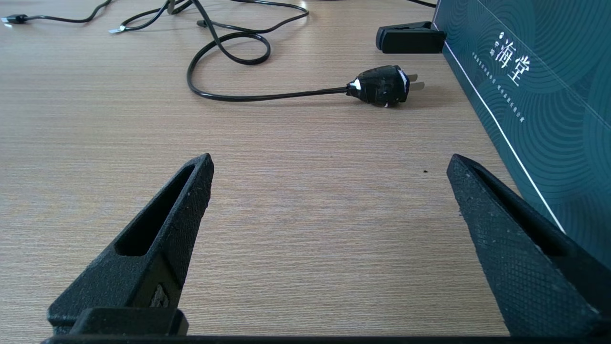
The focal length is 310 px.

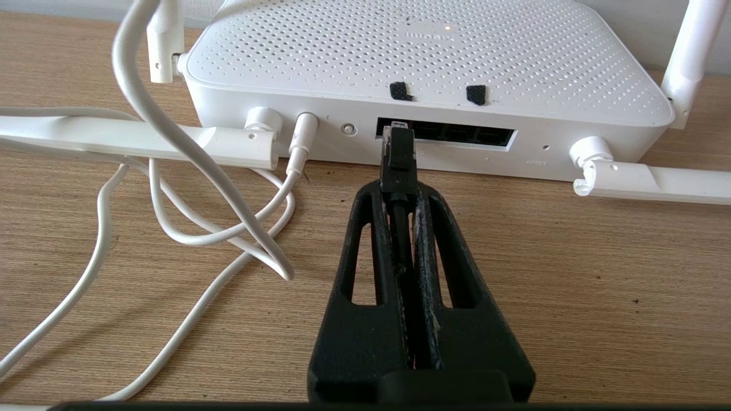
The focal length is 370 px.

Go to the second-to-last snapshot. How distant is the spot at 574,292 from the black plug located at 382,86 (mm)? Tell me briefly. Just about 183 mm.
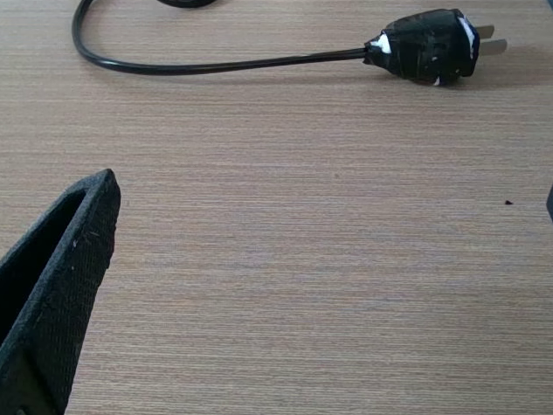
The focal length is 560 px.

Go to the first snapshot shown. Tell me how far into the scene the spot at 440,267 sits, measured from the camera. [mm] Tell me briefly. The depth is 145 mm.
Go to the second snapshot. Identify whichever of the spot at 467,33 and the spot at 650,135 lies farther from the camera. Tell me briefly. That would be the spot at 467,33.
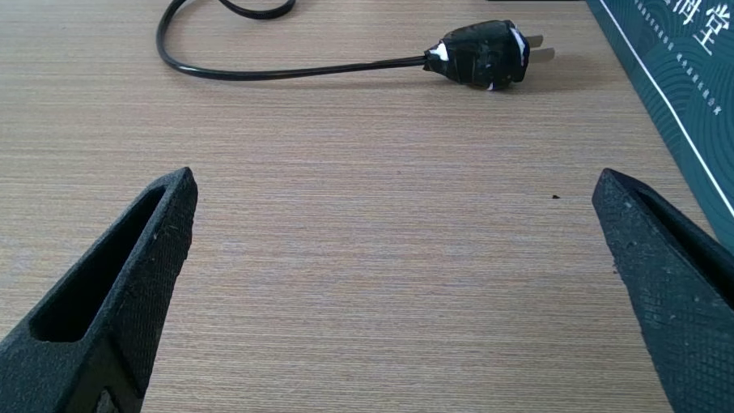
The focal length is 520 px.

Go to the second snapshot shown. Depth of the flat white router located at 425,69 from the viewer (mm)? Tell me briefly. The flat white router located at 425,69 sits about 161 mm away.
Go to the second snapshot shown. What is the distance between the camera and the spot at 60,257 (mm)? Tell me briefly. Approximately 136 mm.
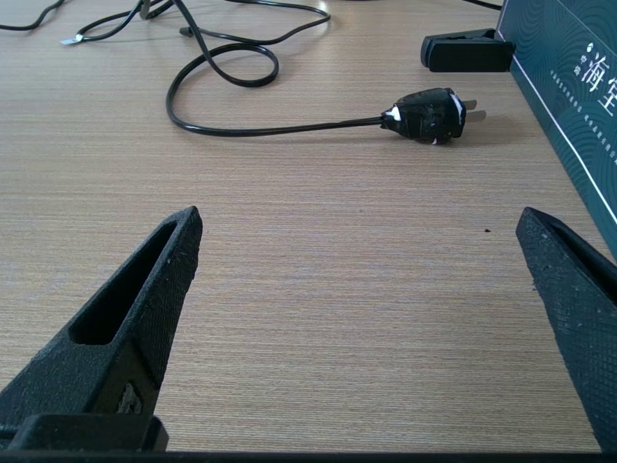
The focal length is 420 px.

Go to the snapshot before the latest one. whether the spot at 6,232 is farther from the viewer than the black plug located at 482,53 no
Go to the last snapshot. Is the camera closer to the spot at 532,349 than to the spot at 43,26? yes
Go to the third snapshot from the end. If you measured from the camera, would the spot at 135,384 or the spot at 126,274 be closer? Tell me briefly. It's the spot at 135,384.
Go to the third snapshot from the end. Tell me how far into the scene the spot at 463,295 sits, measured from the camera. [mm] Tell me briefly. Looks like 163 mm.
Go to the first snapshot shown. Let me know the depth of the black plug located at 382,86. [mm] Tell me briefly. 222 mm, roughly.
